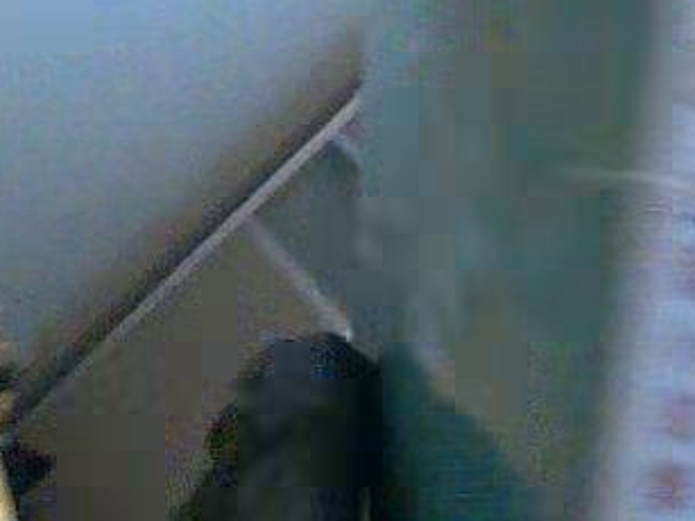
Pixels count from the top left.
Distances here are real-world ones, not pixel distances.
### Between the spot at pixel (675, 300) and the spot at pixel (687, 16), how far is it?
around 0.018m

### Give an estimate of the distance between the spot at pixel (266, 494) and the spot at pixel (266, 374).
around 0.020m

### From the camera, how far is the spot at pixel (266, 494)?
around 0.069m

